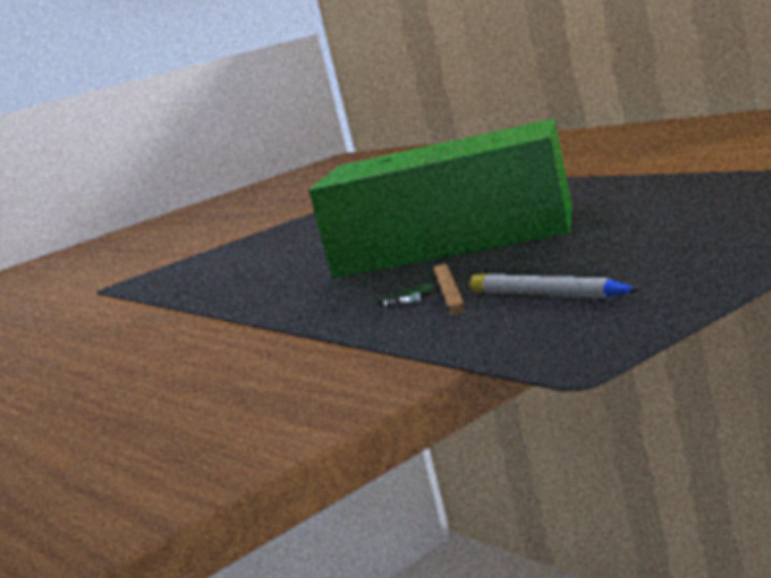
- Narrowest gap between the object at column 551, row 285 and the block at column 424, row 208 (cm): 12 centimetres
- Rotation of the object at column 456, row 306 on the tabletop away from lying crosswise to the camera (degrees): 88 degrees
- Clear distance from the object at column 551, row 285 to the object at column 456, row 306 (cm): 1 centimetre
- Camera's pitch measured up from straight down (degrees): 76 degrees
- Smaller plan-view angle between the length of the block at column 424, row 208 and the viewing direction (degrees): 75 degrees
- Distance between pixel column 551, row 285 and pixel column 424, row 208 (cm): 20 centimetres
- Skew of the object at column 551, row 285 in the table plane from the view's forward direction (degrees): 39 degrees
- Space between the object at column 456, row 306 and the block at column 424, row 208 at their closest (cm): 5 centimetres
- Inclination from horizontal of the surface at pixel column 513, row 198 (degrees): 90 degrees
